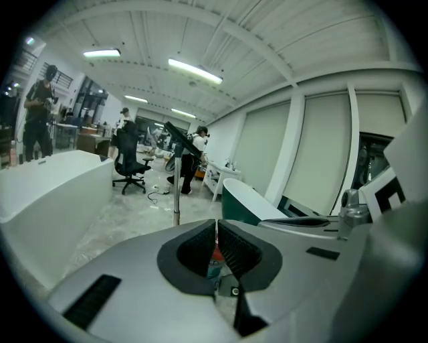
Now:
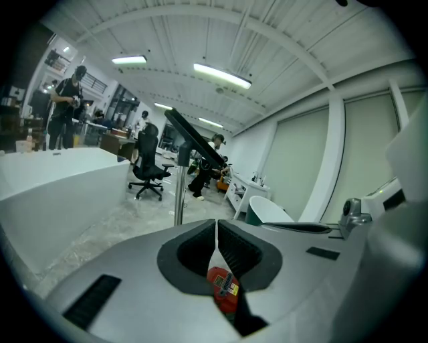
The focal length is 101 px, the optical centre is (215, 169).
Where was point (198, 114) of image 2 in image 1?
[171, 105]
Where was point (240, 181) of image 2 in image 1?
[215, 168]
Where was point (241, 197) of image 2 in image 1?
[216, 181]
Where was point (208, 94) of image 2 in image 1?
[181, 86]
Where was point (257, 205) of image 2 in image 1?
[230, 186]
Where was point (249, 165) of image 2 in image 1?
[222, 153]
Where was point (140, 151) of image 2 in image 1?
[121, 149]
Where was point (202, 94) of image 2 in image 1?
[174, 86]
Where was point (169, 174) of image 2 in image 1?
[149, 167]
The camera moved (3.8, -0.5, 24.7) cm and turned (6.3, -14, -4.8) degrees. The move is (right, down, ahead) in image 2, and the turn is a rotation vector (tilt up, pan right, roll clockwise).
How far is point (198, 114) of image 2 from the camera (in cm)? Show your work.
Match in image 1: (171, 105)
Lens distortion: too large to triangulate
Depth ≈ 439.7 cm
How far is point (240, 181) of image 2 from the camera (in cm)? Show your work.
Match in image 1: (215, 168)
Lens distortion: small
Corrected for the turn = (215, 168) rotated by (-6.3, 14, 4.8) degrees = (240, 180)
Shift in y = 180 - 181 = -1 px, too small to triangulate
Depth ≈ 223.3 cm
